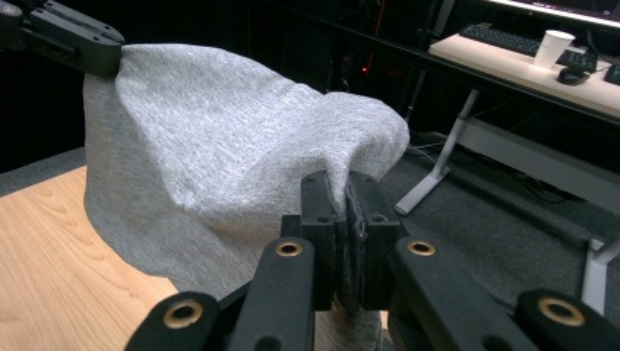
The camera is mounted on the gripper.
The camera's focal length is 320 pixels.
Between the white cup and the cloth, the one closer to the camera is the cloth.
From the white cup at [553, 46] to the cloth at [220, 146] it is 44 inches.
